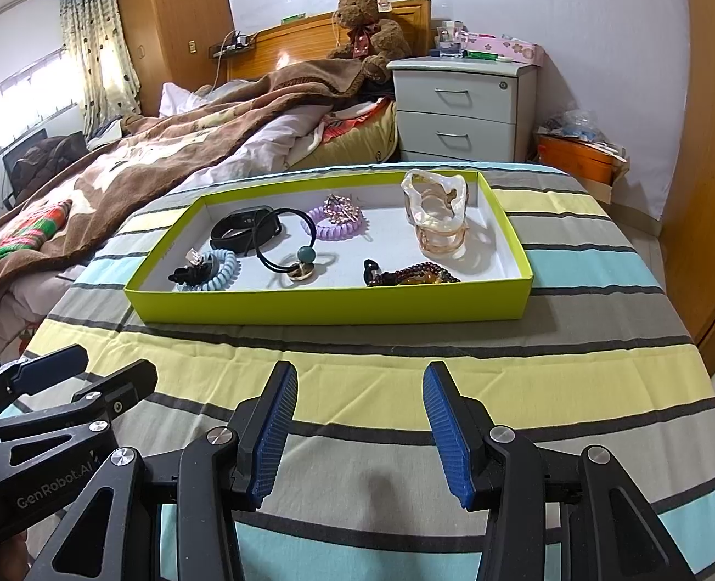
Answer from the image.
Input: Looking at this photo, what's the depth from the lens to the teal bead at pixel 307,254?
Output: ~235 millimetres
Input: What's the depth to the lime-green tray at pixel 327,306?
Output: ~189 millimetres
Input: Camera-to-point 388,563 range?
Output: ~103 millimetres
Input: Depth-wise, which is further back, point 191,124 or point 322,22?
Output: point 322,22
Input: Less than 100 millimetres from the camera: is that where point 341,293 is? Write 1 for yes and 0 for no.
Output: 0
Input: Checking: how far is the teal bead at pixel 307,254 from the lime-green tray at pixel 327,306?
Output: ~60 millimetres
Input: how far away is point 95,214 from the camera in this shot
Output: ~535 millimetres
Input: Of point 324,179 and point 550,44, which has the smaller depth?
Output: point 324,179
